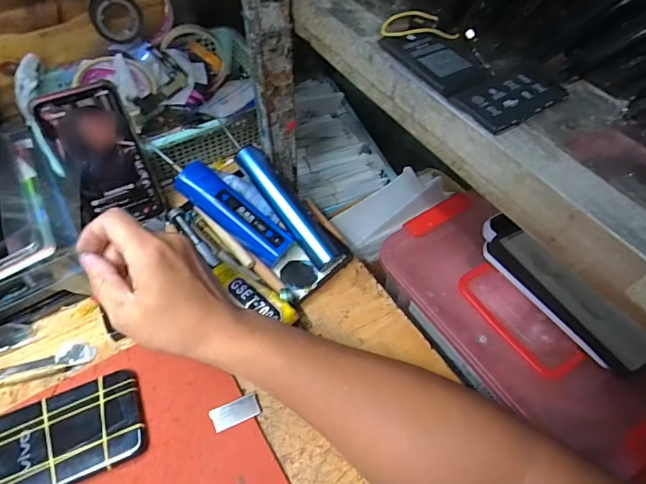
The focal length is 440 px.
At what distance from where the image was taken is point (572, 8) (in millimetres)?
230

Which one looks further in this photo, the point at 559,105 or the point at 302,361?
the point at 302,361

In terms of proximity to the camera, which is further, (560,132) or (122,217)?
(122,217)

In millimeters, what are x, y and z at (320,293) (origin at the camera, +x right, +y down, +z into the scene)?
(-3, 52, 440)

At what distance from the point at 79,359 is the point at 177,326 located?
0.15m

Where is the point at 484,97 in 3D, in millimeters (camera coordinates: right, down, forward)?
(92, -82, 247)

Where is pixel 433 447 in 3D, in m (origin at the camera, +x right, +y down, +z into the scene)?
(0.076, 0.141, 0.299)

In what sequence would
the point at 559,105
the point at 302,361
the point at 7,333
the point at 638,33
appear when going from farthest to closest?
the point at 7,333 → the point at 302,361 → the point at 559,105 → the point at 638,33

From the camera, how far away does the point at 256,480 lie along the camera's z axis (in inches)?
13.25

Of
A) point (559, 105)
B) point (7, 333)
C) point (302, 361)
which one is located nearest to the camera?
point (559, 105)

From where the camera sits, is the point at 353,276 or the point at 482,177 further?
the point at 353,276

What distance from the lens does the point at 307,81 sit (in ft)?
2.44

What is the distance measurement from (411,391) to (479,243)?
235mm

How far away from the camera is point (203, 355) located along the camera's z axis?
0.32m

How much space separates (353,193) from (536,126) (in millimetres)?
406

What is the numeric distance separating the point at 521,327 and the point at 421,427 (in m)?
0.20

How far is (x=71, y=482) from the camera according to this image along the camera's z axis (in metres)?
0.33

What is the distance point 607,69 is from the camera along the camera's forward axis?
238mm

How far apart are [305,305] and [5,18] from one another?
1.433 feet

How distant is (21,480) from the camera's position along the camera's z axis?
0.33 m

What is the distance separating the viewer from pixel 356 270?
45.4 cm

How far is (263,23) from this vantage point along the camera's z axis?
343mm

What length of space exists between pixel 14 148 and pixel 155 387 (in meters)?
0.29
